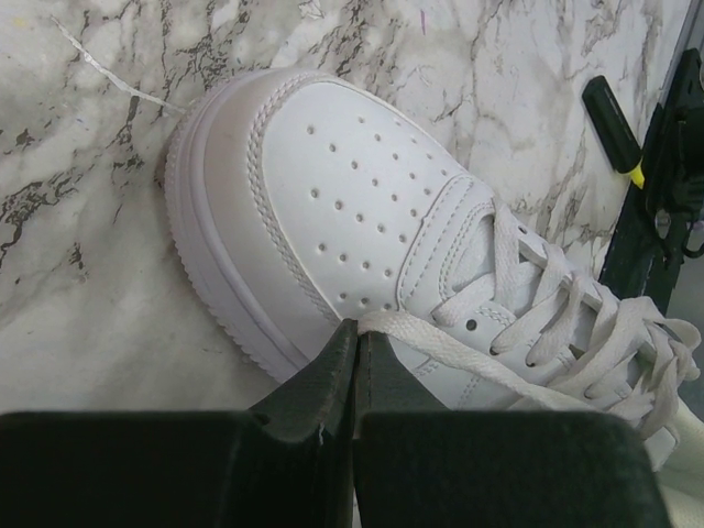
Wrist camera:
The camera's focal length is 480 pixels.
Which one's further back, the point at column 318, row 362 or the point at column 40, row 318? point at column 40, row 318
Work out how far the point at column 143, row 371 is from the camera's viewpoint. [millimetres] 163
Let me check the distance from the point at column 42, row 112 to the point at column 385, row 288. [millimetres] 114
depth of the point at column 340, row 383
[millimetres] 94
